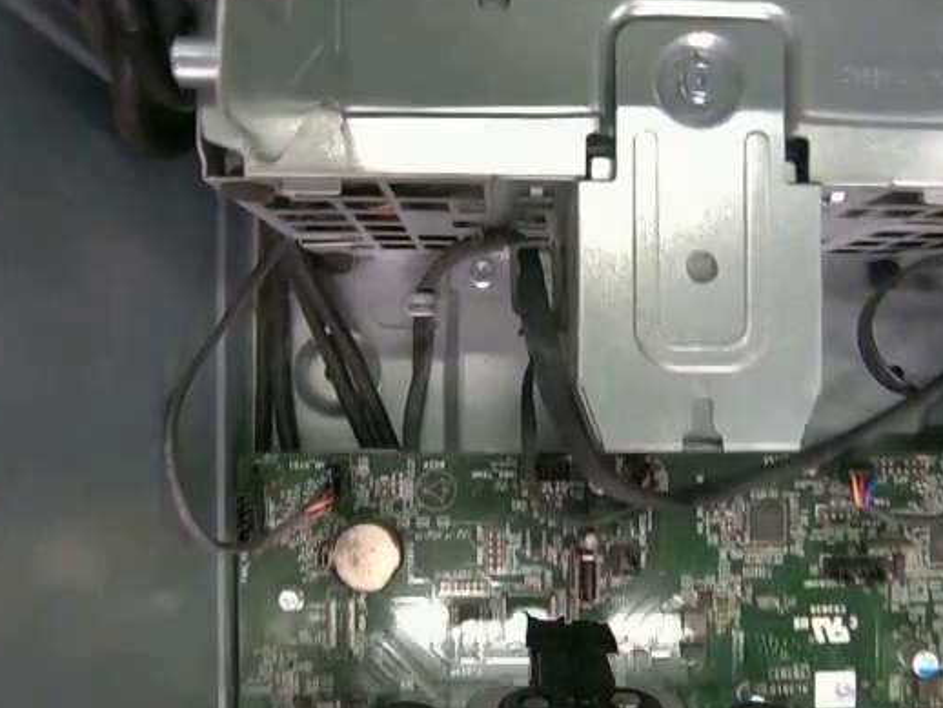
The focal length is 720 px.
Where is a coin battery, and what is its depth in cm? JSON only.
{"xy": [365, 557], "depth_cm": 21.6}
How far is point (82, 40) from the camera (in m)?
0.139
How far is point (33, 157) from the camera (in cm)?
12.4
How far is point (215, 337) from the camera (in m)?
0.193
